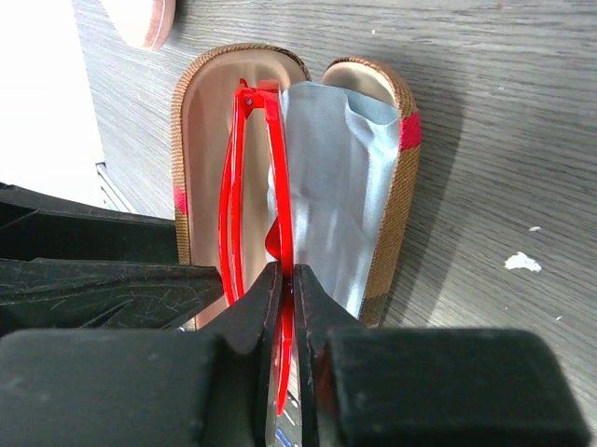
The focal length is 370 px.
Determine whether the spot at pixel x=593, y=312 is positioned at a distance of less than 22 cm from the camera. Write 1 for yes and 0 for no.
1

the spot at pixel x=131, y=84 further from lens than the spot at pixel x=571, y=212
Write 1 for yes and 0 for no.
1

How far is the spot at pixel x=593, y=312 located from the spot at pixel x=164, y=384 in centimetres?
around 12.4 cm

